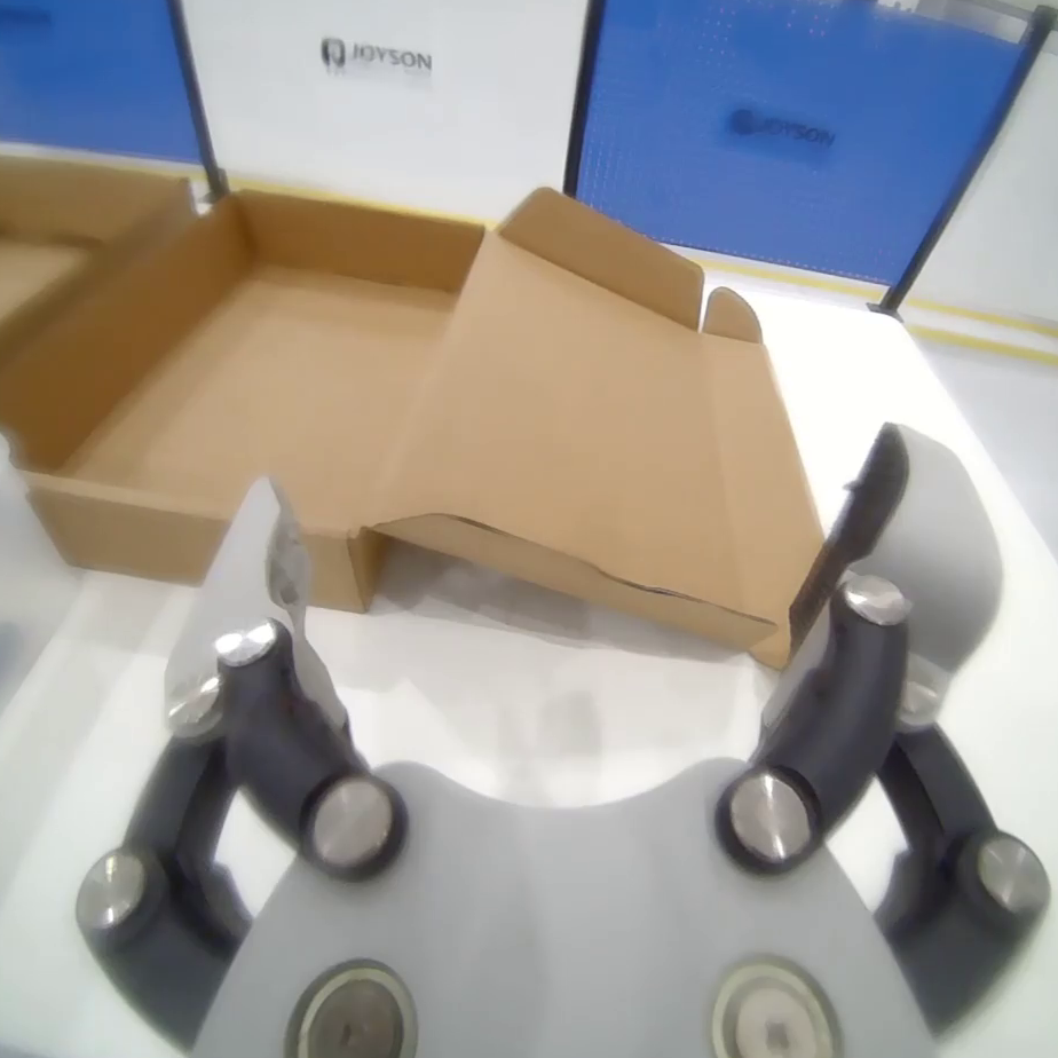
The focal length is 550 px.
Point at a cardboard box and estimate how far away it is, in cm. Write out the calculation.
Location: (530, 401)
Edges: (25, 341), (795, 446)
Size in the image = √((795 - 25)² + (446 - 341)²) = 777 px
True size ≈ 49.8 cm
Distance from the camera = focal length × true size / size in the image = 550 × 49.8 / 777 = 35.3 cm
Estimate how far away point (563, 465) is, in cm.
31.3
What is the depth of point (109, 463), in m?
0.322
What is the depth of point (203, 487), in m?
0.319
